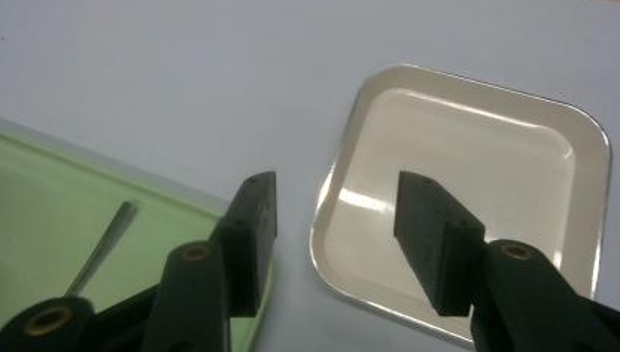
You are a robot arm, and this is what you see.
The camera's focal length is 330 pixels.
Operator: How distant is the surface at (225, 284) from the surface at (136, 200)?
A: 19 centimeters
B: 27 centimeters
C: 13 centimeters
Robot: A
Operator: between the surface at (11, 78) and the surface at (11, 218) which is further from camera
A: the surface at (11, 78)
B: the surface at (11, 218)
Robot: A
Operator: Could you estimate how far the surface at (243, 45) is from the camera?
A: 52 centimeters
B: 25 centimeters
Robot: B
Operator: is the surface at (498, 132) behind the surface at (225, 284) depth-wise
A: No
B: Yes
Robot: B
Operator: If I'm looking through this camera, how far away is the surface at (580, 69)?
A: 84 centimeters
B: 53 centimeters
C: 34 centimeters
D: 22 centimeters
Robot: D
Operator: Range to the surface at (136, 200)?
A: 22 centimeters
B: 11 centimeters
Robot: A
